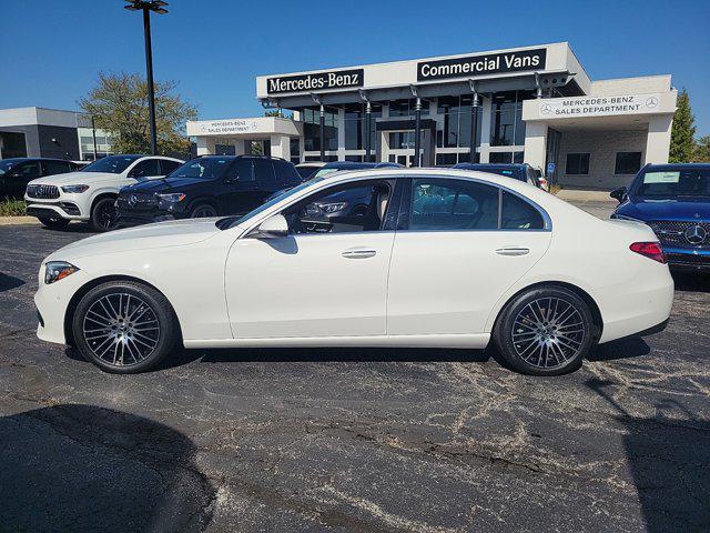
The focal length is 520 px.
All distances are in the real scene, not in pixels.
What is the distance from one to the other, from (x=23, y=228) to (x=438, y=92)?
2862cm

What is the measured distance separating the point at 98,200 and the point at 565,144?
34.4m

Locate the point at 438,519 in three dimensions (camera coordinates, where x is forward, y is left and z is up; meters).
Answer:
(2.44, -0.39, -1.18)

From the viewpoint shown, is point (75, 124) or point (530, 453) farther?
point (75, 124)

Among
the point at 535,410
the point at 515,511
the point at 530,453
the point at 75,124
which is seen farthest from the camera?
the point at 75,124

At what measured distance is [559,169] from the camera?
3812cm

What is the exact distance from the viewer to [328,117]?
4297cm

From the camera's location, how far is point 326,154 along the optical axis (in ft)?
140

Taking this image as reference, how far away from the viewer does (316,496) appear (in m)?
2.60

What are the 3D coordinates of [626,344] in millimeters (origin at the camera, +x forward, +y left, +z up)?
(5008, -2592, -747)

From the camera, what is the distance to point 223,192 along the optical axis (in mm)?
9883

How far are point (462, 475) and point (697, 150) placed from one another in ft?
238

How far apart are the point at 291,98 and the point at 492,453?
4160 centimetres

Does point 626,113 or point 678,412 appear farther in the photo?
point 626,113

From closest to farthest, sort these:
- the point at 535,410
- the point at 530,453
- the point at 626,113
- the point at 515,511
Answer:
the point at 515,511 → the point at 530,453 → the point at 535,410 → the point at 626,113

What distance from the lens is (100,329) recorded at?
4.05 m

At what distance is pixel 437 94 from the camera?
118ft

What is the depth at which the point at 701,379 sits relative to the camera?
4.15 m

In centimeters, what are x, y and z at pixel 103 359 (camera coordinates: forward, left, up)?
(410, 197, -72)

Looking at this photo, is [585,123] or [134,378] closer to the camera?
[134,378]

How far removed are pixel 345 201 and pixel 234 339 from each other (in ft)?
4.74

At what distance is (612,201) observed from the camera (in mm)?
28109

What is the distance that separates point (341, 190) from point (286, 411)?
1757 mm
